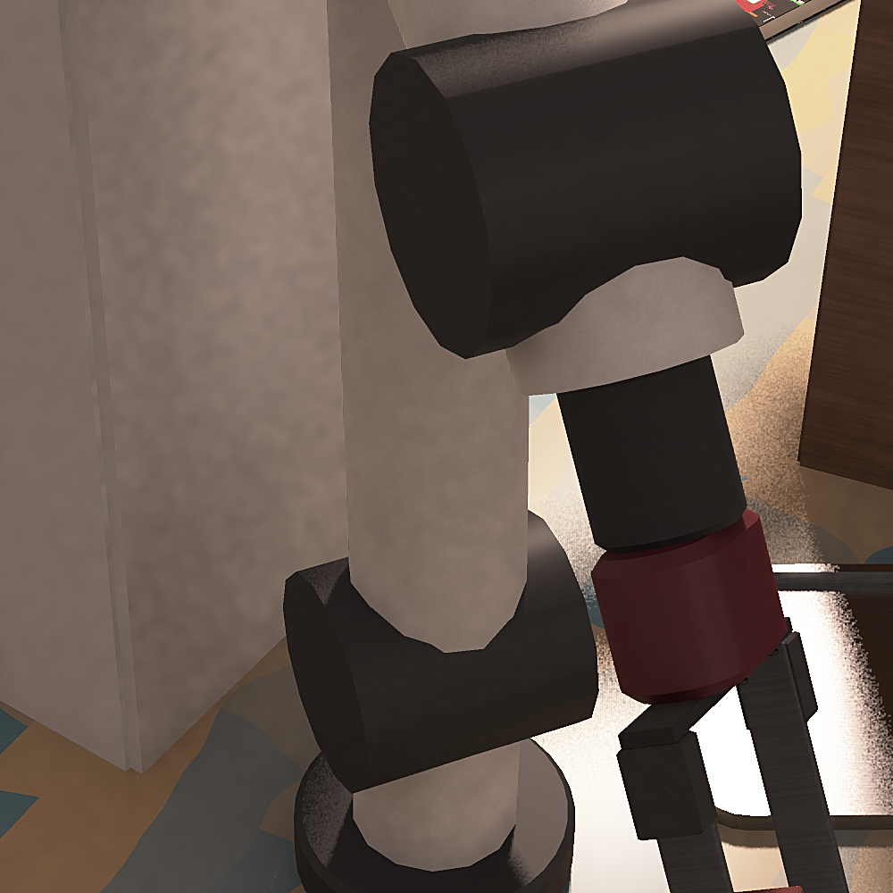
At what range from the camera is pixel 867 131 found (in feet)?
4.781

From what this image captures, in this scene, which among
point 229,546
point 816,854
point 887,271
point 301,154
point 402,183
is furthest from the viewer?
point 887,271

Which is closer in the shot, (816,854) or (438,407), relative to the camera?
(816,854)

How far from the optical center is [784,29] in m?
1.961

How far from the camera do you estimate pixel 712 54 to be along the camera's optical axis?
92.9cm

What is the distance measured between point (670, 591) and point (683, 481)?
0.038 m

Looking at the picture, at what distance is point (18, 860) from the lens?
4.565ft

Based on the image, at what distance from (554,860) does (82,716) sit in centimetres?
26.0

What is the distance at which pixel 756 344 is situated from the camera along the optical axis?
170.3cm

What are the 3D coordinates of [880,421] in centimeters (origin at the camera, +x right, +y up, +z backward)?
(24.7, 1.4, -157.8)

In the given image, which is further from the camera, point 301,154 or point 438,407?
point 301,154

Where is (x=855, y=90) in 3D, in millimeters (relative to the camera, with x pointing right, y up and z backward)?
(213, 185, -1444)

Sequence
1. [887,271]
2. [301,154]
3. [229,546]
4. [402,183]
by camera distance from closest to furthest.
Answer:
[402,183] → [301,154] → [229,546] → [887,271]

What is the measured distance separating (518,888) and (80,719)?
0.832ft

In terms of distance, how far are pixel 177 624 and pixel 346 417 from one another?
24.6 cm

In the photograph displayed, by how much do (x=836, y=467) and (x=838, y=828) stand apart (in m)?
0.270

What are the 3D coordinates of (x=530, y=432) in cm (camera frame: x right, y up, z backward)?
(5.0, 0.8, -163.9)

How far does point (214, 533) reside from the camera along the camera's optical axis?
139.7 centimetres

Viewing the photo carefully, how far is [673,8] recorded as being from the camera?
94.5 centimetres

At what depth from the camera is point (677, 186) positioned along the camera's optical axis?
0.919 metres

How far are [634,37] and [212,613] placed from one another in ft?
1.890

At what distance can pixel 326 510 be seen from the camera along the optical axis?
1.492 m

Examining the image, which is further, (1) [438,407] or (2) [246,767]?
(2) [246,767]
